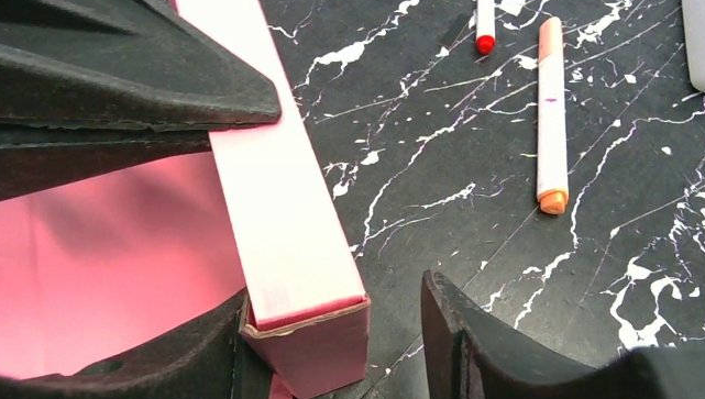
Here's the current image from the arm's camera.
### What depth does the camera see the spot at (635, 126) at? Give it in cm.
The spot at (635, 126) sits about 24 cm away.

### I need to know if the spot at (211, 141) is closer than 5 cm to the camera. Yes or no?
No

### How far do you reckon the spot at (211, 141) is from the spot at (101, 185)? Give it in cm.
About 11 cm apart.

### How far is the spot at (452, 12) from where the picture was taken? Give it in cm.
Its depth is about 28 cm.

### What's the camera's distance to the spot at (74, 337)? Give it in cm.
The spot at (74, 337) sits about 17 cm away.

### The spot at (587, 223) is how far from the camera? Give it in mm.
205 mm, roughly.

